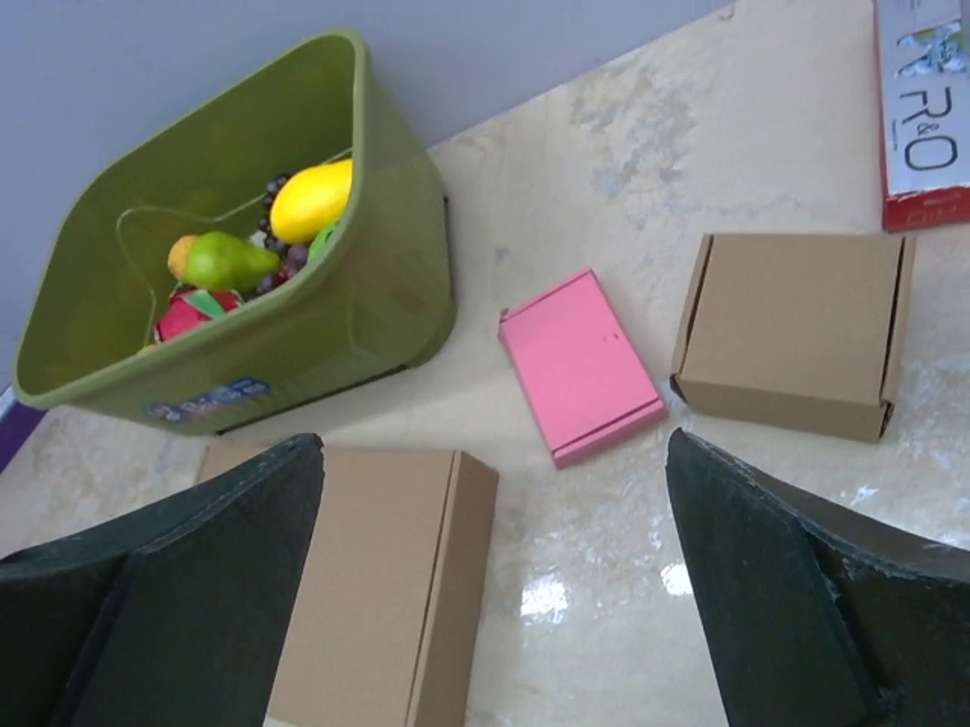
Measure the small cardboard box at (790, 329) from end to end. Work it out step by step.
Actual size ≈ 11.3 cm
Edge pixels: (778, 425), (802, 235)
Size in the image = √((802 - 778)² + (425 - 235)²) = 192 px
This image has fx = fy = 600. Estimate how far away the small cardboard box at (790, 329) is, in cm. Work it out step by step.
Depth = focal length · actual size / size in the image = 600 · 11.3 / 192 = 35.3 cm
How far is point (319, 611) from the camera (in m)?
0.394
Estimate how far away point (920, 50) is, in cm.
38.4
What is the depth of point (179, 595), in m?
0.083
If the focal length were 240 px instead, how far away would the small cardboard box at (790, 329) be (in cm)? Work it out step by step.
Depth = focal length · actual size / size in the image = 240 · 11.3 / 192 = 14.1 cm
